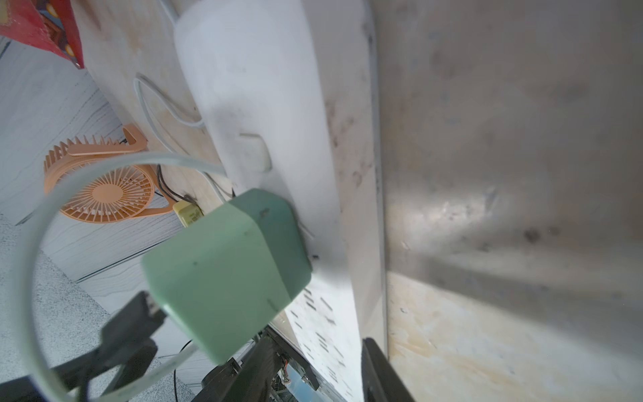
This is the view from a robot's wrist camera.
> How far are the fingers' ends from the green adapter at (226,274)? Tell me briefly.
About 5.1 cm straight-line.
